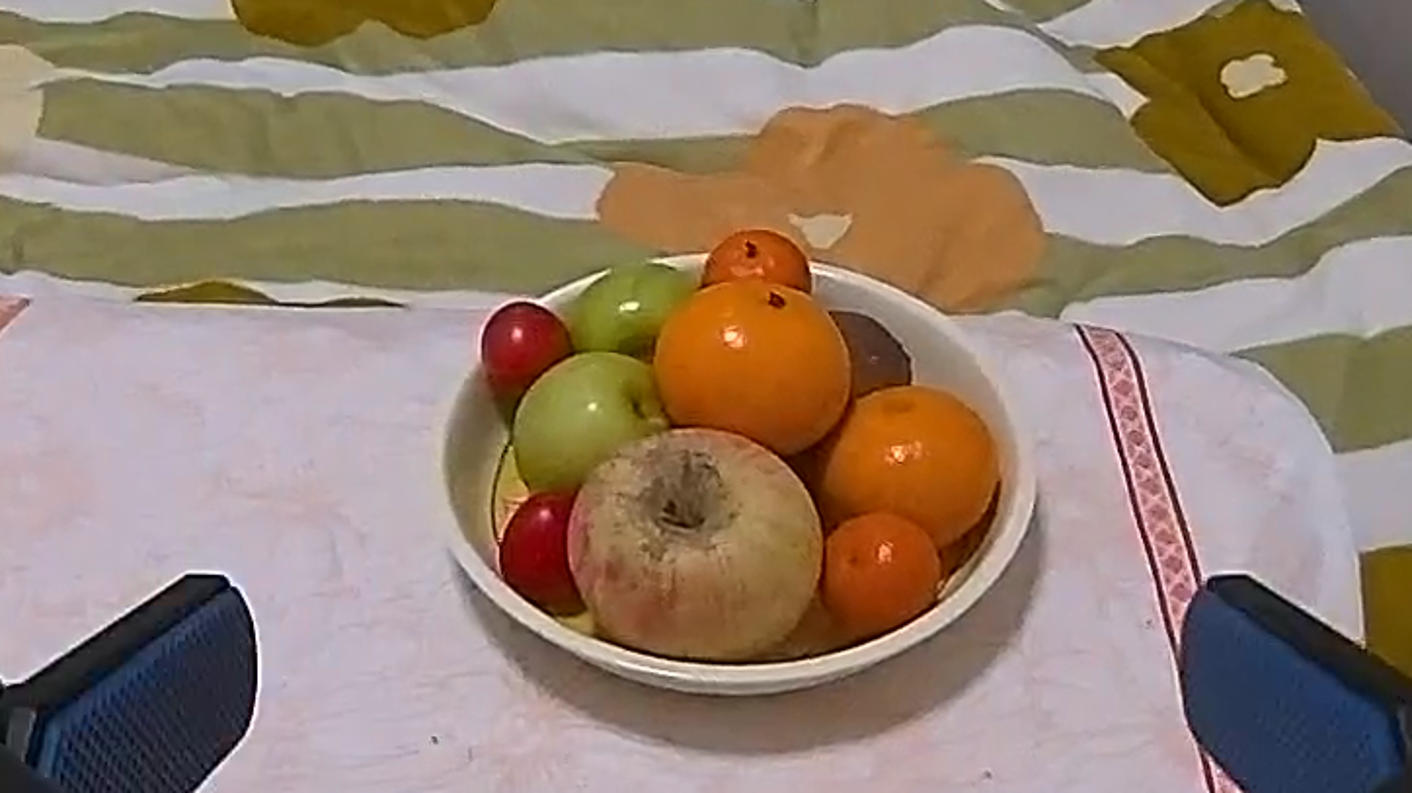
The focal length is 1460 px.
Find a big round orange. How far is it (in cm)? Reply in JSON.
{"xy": [755, 361], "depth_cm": 44.7}
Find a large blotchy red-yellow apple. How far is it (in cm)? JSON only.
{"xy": [701, 538], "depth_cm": 40.0}
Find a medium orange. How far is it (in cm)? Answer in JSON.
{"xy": [884, 573], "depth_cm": 41.9}
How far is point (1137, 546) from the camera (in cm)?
48.0
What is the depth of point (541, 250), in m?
0.896
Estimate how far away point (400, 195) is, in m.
0.944
